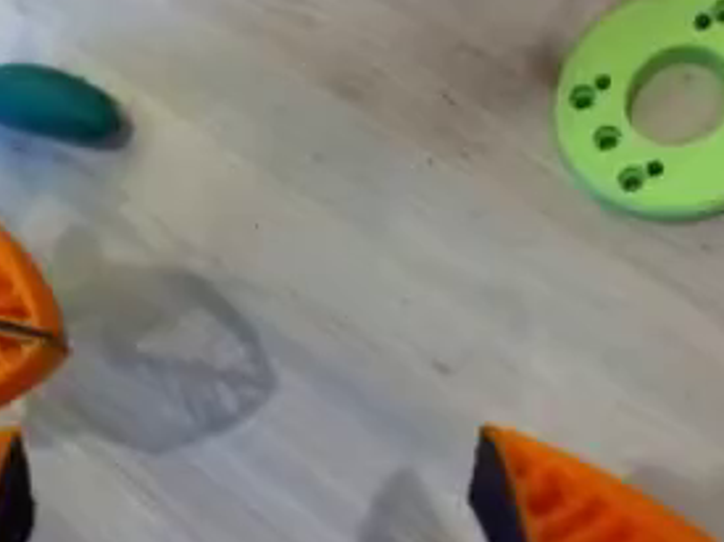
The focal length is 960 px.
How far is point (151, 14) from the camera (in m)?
0.477
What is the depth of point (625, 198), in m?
0.371
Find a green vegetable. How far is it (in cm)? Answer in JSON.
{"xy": [46, 103], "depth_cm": 46.1}
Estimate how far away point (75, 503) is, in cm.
48.2
